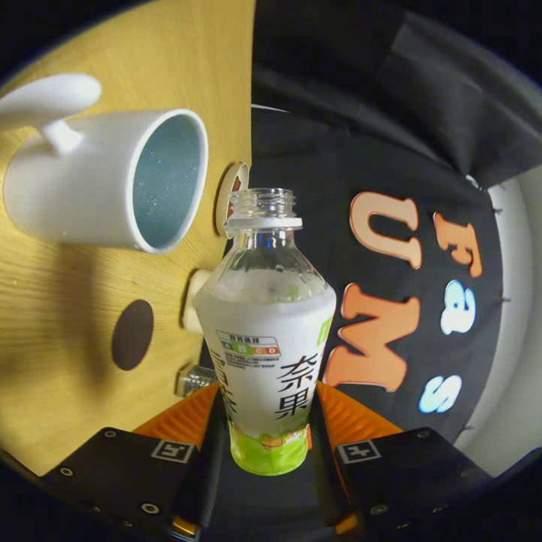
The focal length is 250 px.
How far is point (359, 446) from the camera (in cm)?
6.5
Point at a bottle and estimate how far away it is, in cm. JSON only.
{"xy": [266, 299], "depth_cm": 7.9}
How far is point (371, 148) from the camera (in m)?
0.848
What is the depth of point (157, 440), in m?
0.066
